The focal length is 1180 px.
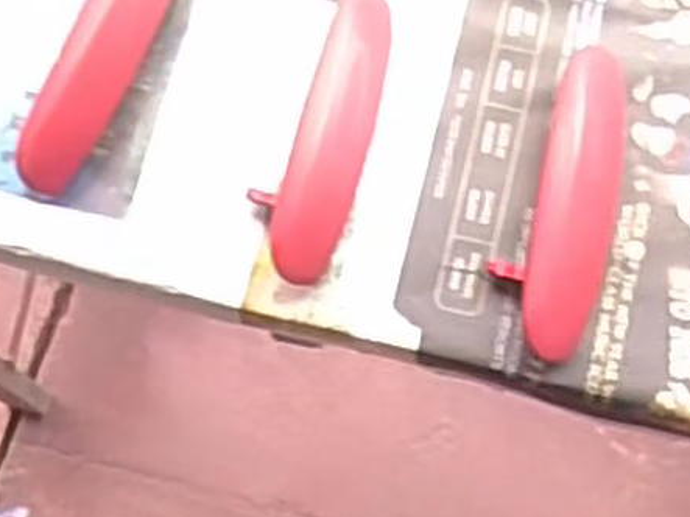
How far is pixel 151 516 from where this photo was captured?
1.263 meters

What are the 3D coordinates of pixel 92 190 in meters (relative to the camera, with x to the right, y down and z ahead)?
(-0.136, -0.037, 0.634)

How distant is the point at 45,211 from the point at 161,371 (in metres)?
0.682

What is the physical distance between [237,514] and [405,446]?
19.6 cm

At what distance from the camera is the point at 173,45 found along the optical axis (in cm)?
65.2

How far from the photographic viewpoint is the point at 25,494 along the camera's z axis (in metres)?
1.280

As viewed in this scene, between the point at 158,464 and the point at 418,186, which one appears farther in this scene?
the point at 158,464

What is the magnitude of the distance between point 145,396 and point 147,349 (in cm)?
5.1

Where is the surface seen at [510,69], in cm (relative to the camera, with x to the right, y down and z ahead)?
(9.0, -10.3, 64.1)

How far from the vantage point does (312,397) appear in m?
1.296

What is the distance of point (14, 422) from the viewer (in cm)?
130.1

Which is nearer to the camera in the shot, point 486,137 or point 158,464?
point 486,137

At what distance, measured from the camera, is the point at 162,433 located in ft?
4.220

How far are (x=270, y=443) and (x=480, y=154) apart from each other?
72.1 centimetres

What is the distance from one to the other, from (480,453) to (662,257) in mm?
708

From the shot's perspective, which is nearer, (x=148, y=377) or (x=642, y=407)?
(x=642, y=407)

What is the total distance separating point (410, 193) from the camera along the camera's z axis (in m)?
0.626

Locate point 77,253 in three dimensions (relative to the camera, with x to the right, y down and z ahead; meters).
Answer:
(-0.142, -0.003, 0.625)

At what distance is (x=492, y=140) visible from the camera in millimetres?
633

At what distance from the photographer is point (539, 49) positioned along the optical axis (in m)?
0.644

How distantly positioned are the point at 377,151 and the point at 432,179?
3.3 cm
